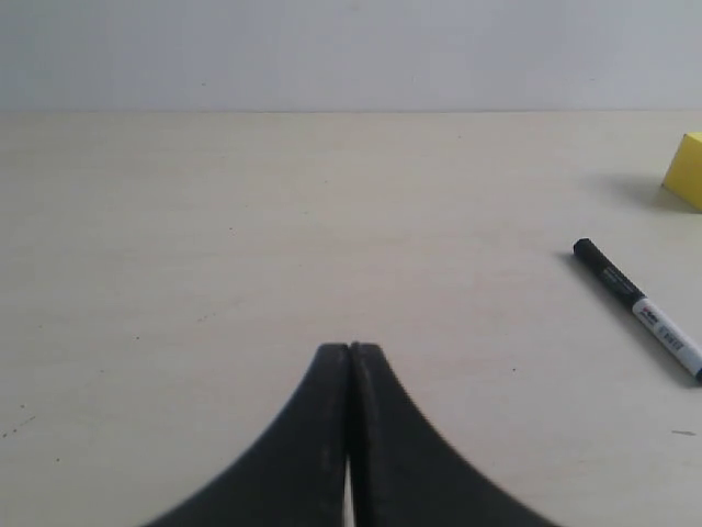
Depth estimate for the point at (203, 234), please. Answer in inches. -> The depth is 17.8 inches.
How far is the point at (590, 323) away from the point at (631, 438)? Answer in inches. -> Roughly 3.8 inches.
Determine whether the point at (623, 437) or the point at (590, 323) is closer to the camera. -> The point at (623, 437).
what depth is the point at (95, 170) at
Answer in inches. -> 20.7 inches from the camera.
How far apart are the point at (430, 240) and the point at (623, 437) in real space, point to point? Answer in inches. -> It comes to 8.1 inches.
